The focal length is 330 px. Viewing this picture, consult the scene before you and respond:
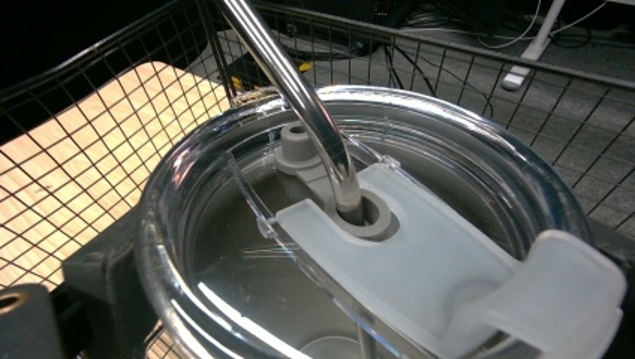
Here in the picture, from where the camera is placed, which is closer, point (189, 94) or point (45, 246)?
point (45, 246)

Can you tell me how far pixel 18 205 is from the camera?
31.5 cm

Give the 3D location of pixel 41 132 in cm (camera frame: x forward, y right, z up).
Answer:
(38.5, -32.8, 5.6)

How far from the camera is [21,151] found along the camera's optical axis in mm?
365

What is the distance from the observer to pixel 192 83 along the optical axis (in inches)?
17.00

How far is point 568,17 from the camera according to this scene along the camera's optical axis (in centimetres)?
150.7

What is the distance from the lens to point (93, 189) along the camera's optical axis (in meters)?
0.33

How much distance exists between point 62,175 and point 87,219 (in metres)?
0.07

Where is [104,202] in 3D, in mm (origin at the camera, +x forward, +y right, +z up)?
(322, -212, -24)

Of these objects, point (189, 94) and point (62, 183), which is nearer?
point (62, 183)

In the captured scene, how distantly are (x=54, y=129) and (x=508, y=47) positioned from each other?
175.0cm

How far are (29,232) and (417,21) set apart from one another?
73.29 inches

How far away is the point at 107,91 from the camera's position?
1.444 ft

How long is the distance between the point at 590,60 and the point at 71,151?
190.9 centimetres

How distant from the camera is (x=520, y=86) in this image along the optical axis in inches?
52.89

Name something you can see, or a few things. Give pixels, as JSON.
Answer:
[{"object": "straw", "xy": [300, 96]}]

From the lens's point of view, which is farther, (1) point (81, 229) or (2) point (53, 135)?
(2) point (53, 135)

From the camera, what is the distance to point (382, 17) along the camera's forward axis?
1585 mm
